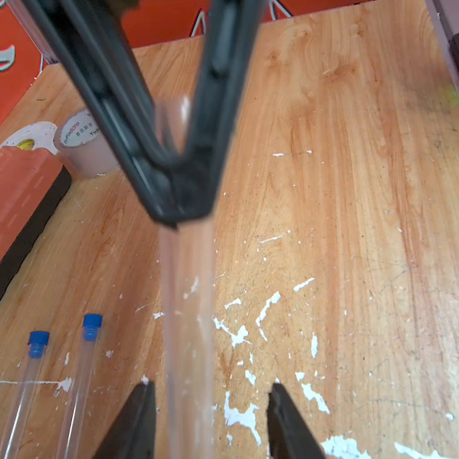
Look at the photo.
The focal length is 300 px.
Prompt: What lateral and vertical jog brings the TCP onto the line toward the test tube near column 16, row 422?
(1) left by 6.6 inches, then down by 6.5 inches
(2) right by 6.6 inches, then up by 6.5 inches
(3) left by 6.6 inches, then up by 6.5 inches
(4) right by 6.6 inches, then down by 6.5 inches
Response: 1

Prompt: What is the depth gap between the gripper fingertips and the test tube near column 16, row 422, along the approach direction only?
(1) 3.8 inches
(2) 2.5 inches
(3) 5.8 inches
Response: 1

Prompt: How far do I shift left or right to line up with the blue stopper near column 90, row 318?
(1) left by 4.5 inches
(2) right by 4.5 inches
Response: 1

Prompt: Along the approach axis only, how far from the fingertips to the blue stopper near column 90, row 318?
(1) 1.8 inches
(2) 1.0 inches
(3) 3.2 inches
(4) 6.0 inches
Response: 4

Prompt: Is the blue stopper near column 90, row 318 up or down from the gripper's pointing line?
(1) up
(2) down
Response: 2

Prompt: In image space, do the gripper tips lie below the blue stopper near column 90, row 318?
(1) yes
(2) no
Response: 1

